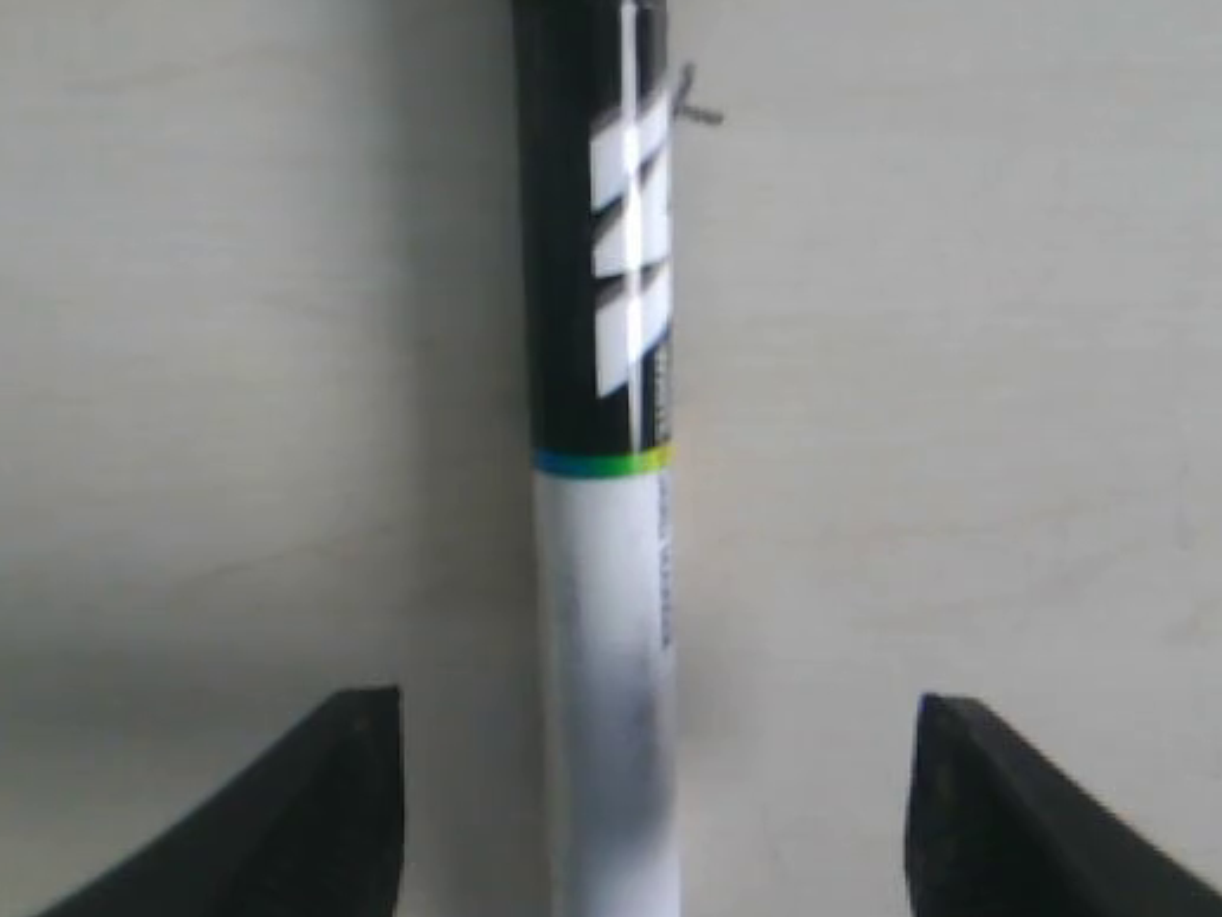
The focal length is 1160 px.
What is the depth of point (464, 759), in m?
0.140
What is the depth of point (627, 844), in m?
0.129
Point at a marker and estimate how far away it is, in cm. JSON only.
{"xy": [592, 12], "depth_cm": 10.3}
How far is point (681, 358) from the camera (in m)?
0.126
